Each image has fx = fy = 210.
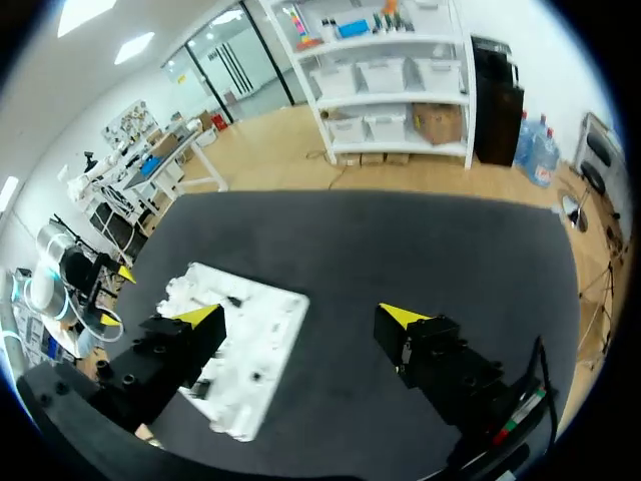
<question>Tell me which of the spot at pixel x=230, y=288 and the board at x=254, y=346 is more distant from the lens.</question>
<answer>spot at pixel x=230, y=288</answer>
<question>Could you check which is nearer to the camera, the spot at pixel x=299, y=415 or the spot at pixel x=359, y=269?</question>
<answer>spot at pixel x=299, y=415</answer>
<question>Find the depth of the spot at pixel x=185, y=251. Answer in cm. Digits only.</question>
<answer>48.4</answer>
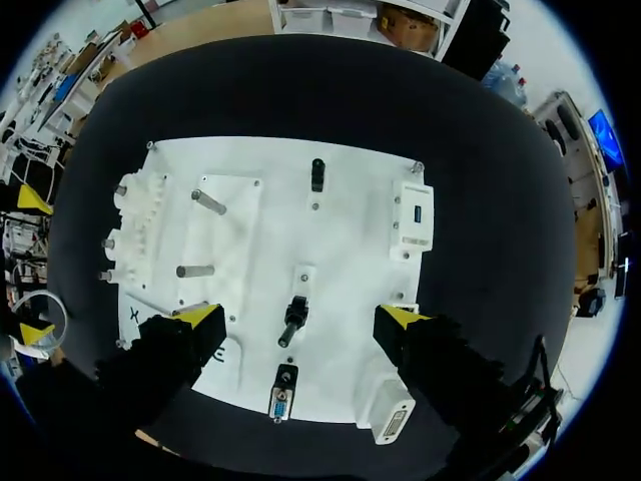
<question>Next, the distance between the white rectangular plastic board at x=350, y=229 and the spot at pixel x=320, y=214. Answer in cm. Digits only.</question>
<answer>2.6</answer>
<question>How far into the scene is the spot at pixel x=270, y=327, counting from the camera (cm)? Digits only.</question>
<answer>15.3</answer>
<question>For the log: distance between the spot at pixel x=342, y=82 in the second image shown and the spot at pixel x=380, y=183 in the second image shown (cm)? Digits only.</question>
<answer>13.0</answer>
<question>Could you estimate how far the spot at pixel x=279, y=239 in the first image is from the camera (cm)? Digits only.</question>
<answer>38.8</answer>
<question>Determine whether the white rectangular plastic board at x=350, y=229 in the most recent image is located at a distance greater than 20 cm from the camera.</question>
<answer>nope</answer>
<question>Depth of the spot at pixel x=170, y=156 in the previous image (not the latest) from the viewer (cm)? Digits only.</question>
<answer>135.2</answer>
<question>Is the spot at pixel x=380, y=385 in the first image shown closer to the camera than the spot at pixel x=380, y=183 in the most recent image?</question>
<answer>nope</answer>
